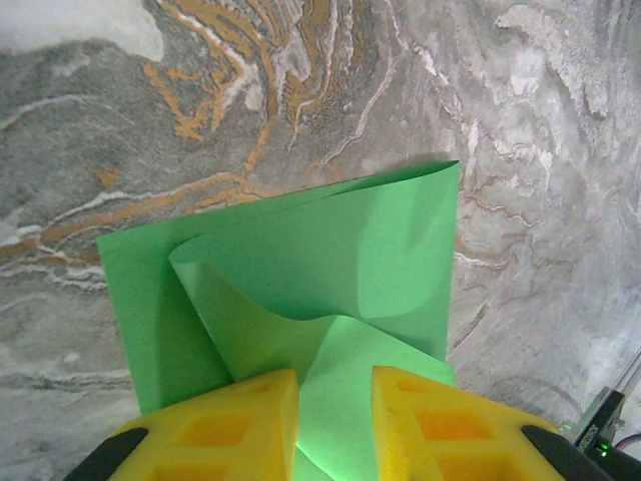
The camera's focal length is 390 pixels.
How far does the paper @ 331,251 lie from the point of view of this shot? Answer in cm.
8.9

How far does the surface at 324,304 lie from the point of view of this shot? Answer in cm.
9.1

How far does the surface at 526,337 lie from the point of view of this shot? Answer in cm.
19.4

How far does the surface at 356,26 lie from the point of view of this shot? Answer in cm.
8.1

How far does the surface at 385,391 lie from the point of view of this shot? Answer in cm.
7.6

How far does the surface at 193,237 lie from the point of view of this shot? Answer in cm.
6.8

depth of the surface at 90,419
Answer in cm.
6.5

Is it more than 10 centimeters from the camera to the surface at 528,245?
yes

